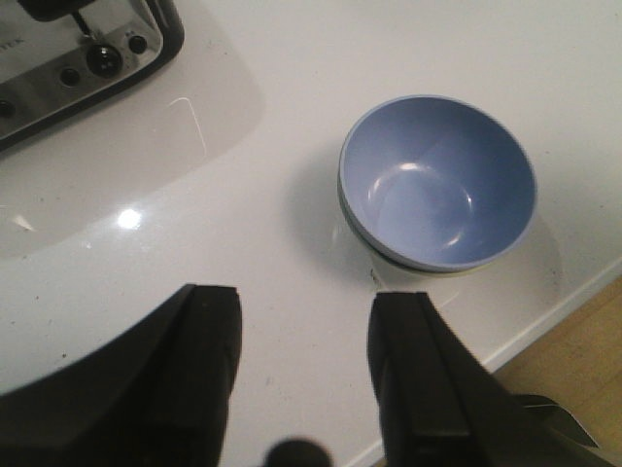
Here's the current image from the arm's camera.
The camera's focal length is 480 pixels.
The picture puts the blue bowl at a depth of 14.9 inches.
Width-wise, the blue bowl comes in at 5.3 inches.
